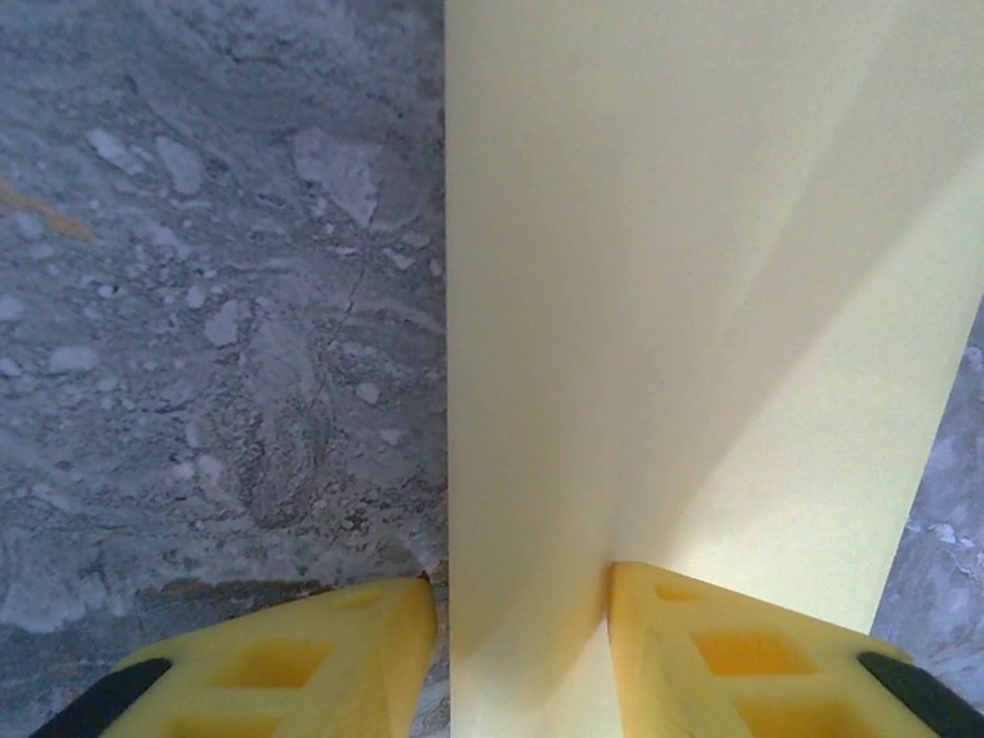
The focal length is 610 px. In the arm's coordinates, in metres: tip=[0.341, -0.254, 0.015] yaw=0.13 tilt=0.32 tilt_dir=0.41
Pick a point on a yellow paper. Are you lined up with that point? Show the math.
Yellow paper: at (715, 203)
Where the gripper would land: (508, 596)
Gap right in the image ≈ 0.028 m
Gap up in the image ≈ 0.058 m
Image right, in the arm's axes = (cos(yaw), sin(yaw)) = (cos(0.13), sin(0.13)) = (0.992, 0.130)
Image up, in the arm's axes = (-sin(yaw), cos(yaw)) = (-0.130, 0.992)
Move = gap right * image right + gap up * image up = 0.028 * (0.992, 0.130) + 0.058 * (-0.130, 0.992) = (0.020, 0.061) m
Goal = tip + move = (0.341, -0.254) + (0.020, 0.061) = (0.361, -0.193) m
Distance to move = sqrt(0.020^2 + 0.061^2) = 0.064 m
Lined up (within 0.02 m)? 0.064 >= 0.02, so no
